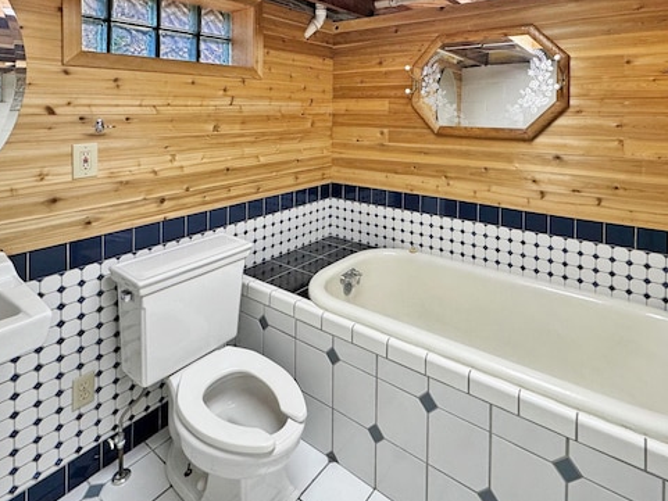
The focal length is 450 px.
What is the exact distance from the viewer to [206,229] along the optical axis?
2241 millimetres

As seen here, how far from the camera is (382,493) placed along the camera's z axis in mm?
1756

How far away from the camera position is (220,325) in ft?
6.47

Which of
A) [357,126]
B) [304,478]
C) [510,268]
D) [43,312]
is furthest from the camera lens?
[357,126]

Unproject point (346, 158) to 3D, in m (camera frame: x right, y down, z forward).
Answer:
(0.09, -0.59, 2.96)

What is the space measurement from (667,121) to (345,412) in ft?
5.87

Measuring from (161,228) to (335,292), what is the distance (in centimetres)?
88

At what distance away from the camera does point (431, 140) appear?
8.43 feet

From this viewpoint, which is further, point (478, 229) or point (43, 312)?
point (478, 229)

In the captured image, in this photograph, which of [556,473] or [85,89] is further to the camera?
[85,89]

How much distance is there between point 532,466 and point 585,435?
214mm

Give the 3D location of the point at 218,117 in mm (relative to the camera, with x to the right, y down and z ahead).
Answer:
(-545, -631, 2233)

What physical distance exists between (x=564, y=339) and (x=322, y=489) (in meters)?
1.30

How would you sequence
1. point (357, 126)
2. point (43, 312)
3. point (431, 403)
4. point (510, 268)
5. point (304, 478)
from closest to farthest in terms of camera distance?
point (43, 312), point (431, 403), point (304, 478), point (510, 268), point (357, 126)

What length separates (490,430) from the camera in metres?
1.41

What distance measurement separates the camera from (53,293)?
66.6 inches

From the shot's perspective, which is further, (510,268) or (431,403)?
(510,268)

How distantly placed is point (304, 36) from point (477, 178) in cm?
125

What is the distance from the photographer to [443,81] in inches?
97.5

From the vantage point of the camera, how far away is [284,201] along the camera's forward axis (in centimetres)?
268

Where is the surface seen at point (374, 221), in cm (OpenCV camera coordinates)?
(26, -18, 287)

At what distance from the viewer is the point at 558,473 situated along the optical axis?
1.26 meters

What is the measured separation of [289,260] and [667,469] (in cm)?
196
